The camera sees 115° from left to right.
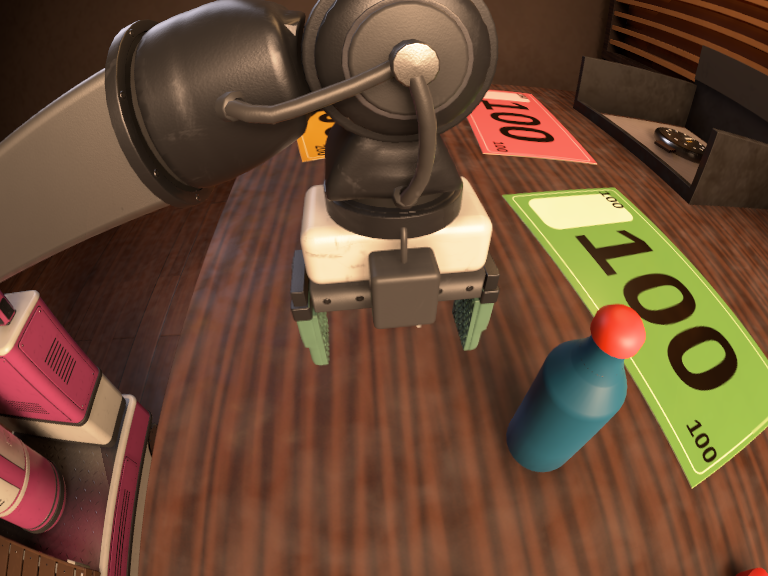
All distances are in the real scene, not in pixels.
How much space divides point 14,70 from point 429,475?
3.20m

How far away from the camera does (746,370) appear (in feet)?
1.11

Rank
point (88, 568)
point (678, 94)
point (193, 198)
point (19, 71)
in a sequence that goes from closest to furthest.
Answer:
point (193, 198) < point (88, 568) < point (678, 94) < point (19, 71)

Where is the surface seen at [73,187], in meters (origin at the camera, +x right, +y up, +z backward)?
(-0.134, 0.043, -0.122)

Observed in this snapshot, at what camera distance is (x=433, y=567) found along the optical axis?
0.24m

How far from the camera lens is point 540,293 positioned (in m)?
0.46

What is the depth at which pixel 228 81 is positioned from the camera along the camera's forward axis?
10.5 centimetres

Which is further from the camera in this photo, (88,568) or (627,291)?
(88,568)

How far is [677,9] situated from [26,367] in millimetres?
2898

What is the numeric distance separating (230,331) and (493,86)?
1168 millimetres

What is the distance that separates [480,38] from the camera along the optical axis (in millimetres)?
109

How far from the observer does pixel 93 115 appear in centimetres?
10.4

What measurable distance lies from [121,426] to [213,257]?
722 millimetres

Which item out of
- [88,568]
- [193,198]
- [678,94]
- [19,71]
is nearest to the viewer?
[193,198]

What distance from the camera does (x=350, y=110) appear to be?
12.4cm

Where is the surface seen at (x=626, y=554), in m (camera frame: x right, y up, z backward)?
(0.213, -0.234, -0.229)

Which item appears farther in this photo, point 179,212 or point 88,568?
point 179,212

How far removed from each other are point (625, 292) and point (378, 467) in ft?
1.28

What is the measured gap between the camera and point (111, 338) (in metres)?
1.37

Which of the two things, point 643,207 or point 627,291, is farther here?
point 643,207

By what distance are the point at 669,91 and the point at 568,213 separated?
96.1cm

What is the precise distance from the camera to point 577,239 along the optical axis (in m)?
0.53

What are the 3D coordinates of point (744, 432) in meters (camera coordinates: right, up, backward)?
(0.425, -0.170, -0.282)
